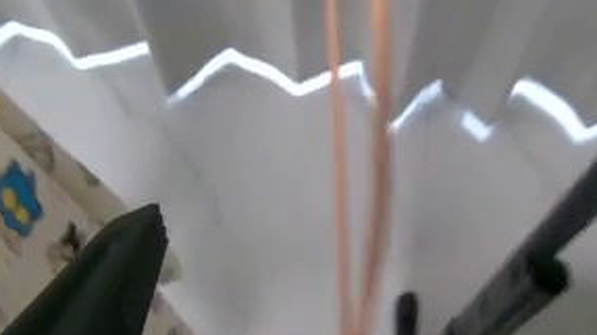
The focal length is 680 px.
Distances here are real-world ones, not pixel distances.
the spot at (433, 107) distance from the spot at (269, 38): 0.3 metres
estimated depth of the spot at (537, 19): 1.0 metres
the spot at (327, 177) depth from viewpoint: 1.2 metres
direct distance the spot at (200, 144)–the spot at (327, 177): 0.2 metres
